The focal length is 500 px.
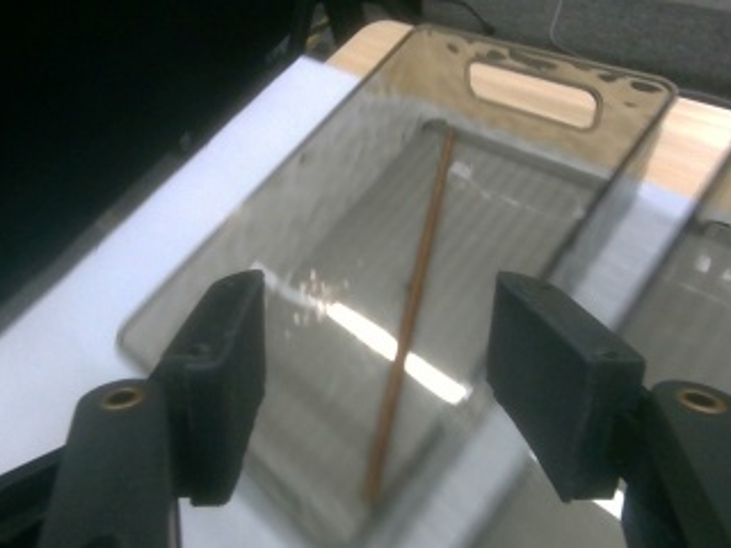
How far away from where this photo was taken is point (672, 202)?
0.975ft

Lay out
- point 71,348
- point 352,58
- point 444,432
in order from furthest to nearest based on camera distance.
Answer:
1. point 352,58
2. point 71,348
3. point 444,432

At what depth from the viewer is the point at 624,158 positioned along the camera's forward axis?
230 mm

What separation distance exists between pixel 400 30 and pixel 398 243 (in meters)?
0.257

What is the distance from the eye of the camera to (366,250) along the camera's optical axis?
12.69 inches

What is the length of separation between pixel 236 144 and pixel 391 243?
0.175m

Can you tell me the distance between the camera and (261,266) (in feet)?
0.983

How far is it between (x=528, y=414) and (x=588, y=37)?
154.9 cm

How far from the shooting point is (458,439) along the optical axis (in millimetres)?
242

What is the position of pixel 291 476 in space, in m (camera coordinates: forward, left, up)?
(0.259, 0.040, -0.107)

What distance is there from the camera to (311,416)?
0.274 meters

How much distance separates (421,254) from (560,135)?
11.4 centimetres

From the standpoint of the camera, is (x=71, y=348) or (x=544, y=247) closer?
(x=544, y=247)

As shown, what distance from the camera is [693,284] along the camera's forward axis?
26.7 centimetres

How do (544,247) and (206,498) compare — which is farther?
(544,247)

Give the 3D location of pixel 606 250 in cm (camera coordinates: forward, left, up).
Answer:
(29.0, -13.6, 1.4)

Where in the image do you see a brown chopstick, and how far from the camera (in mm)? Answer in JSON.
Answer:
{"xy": [414, 297], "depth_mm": 294}

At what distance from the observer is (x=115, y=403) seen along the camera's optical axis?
6.3cm
